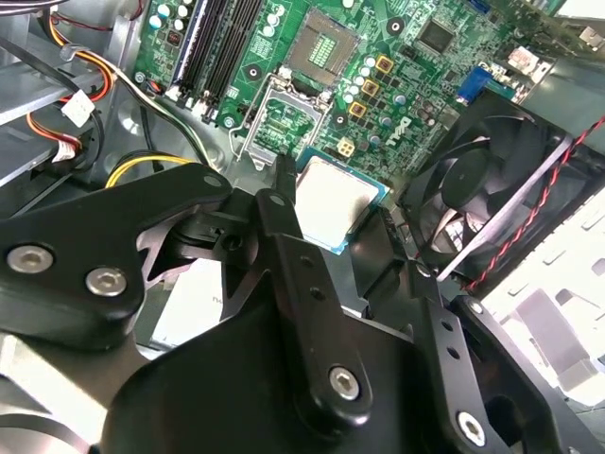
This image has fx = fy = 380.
- the point at column 299, row 141 distance from lens (cm): 31
- the point at column 556, row 344 distance from lens (cm): 30
- the point at column 351, row 135 distance from lens (cm): 30
- the point at column 577, row 285 distance from lens (cm): 39
- the point at column 496, row 226 distance from lens (cm): 18
- the point at column 72, row 345 distance from lens (cm): 6
- real distance the point at column 496, row 226 to the point at column 577, row 285 (cm): 30
